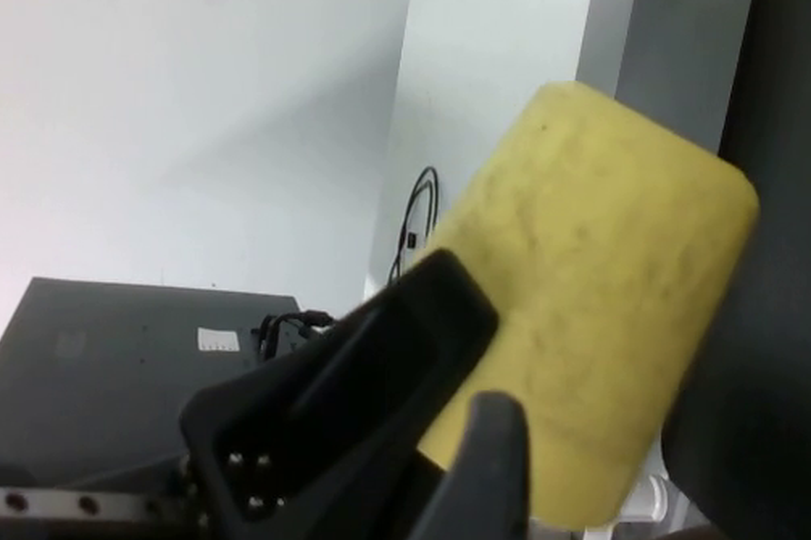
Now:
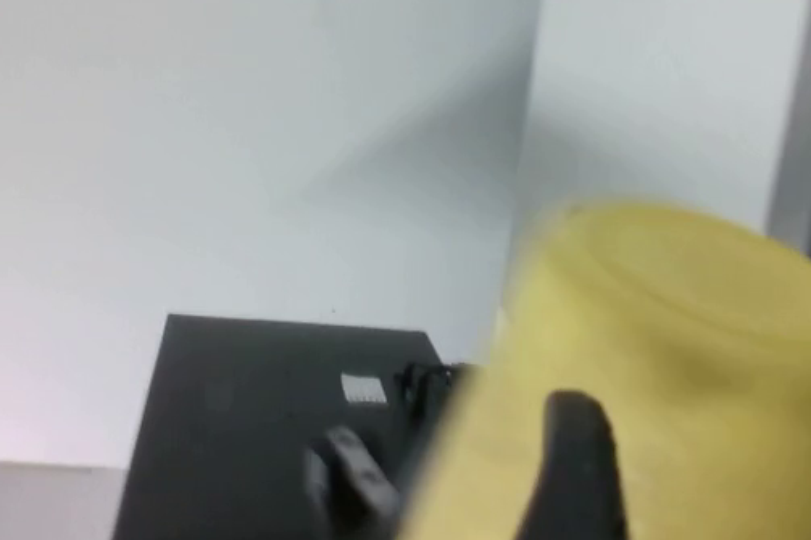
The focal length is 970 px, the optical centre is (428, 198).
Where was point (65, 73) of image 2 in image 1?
out of view
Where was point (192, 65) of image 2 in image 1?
[42, 43]
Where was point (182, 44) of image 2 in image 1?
[32, 21]
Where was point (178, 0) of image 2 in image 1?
out of view
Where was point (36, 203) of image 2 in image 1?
out of view
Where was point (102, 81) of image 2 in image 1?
out of view
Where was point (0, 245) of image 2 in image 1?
out of view
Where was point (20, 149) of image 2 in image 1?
out of view
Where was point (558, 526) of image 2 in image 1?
on the gripper
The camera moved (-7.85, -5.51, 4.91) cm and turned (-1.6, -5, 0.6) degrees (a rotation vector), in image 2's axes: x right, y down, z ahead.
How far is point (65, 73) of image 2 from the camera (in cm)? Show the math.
Match in image 1: out of view, so can't triangulate
Depth ≈ 106.9 cm
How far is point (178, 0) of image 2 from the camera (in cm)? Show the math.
Match in image 1: out of view, so can't triangulate
Depth ≈ 107.1 cm
